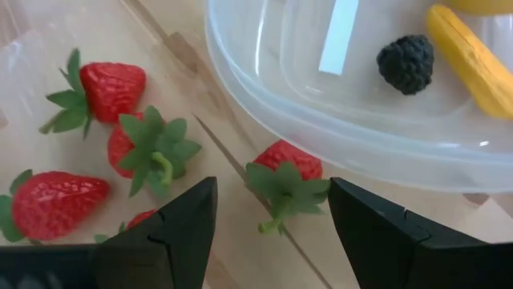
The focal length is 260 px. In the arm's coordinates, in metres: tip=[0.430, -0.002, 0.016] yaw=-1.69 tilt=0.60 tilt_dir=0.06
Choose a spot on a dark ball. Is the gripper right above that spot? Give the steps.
Dark ball: at (405, 63)
Spot straight below the gripper: (281, 189)
Error right in the picture: about 0.056 m
Error up in the picture: about 0.054 m
Picture right, in the arm's axes = (cos(yaw), sin(yaw)) = (cos(-1.69), sin(-1.69)) = (-0.119, -0.993)
Picture up, in the arm's axes = (-sin(yaw), cos(yaw)) = (0.993, -0.119)
Move = error right * picture right + error up * picture up = 0.056 * (-0.119, -0.993) + 0.054 * (0.993, -0.119) = (0.047, -0.062) m
Goal = tip + move = (0.430, -0.002) + (0.047, -0.062) = (0.477, -0.064) m
Length of the move = sqrt(0.047^2 + (-0.062)^2) = 0.078 m
Lined up (within 0.02 m)? 0.078 >= 0.02, so no
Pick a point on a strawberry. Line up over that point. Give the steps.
Strawberry: at (284, 170)
Spot straight below the gripper: (281, 189)
Error right in the picture: about 0.002 m
Error up in the picture: about 0.008 m
Picture right, in the arm's axes = (cos(yaw), sin(yaw)) = (cos(-1.69), sin(-1.69)) = (-0.119, -0.993)
Picture up, in the arm's axes = (-sin(yaw), cos(yaw)) = (0.993, -0.119)
Move = error right * picture right + error up * picture up = 0.002 * (-0.119, -0.993) + 0.008 * (0.993, -0.119) = (0.008, -0.003) m
Goal = tip + move = (0.430, -0.002) + (0.008, -0.003) = (0.438, -0.005) m
Length of the move = sqrt(0.008^2 + (-0.003)^2) = 0.009 m
Lined up to begin with (within 0.02 m)? 0.009 < 0.02, so yes
